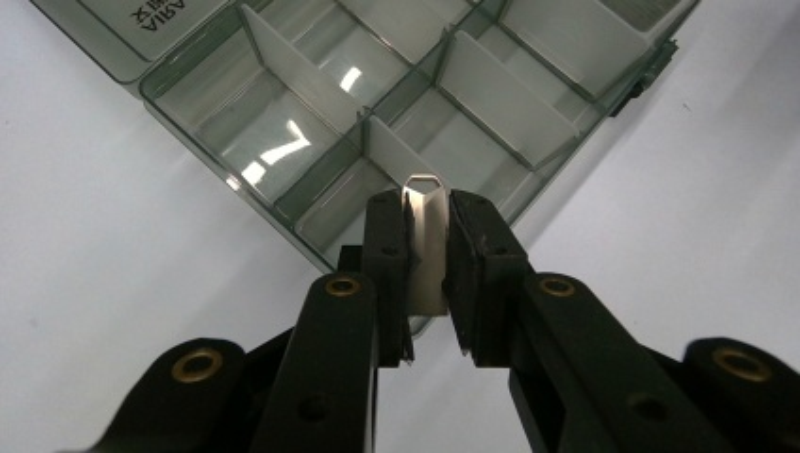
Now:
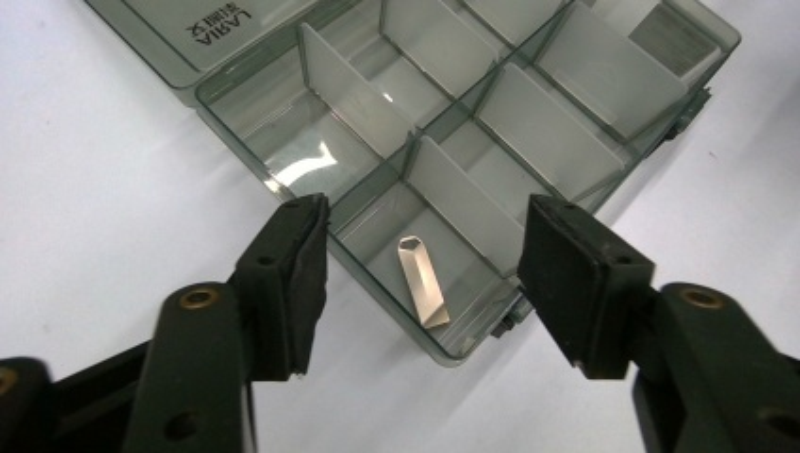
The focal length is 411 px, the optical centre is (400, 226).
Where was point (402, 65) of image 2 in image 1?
[361, 33]
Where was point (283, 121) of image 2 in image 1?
[242, 104]
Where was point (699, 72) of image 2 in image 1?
[666, 24]
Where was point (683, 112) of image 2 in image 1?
[648, 68]
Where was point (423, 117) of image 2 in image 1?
[384, 89]
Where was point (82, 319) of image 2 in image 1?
[65, 313]
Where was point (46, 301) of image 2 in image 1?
[29, 297]
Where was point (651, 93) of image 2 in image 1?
[614, 50]
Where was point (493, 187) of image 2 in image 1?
[457, 157]
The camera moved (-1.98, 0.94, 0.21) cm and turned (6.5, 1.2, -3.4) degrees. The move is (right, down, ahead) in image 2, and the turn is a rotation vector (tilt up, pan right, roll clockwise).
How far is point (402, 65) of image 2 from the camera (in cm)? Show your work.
Same point in image 1: (361, 33)
Lens distortion: small
Without the rotation = (361, 33) rotated by (-6.5, -1.2, 3.4) degrees = (364, 85)
Parallax in x = 364 - 402 = -38 px
Pixels from centre = 364 - 400 = -36 px
Depth = (focal length * move right - pixels from centre * move ahead) / parallax = (411 * (-1.98) - (-36) * 0.21) / (-38) = (-813.78 - (-7.56)) / (-38) = -806.22 / (-38) = 21.2 cm
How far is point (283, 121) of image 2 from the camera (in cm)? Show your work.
Same point in image 1: (242, 104)
Lens distortion: small
Without the rotation = (242, 104) rotated by (-6.5, -1.2, 3.4) degrees = (243, 143)
Parallax in x = 243 - 283 = -40 px
Pixels from centre = 243 - 400 = -157 px
Depth = (focal length * move right - pixels from centre * move ahead) / parallax = (411 * (-1.98) - (-157) * 0.21) / (-40) = (-813.78 - (-32.97)) / (-40) = -780.81 / (-40) = 19.5 cm
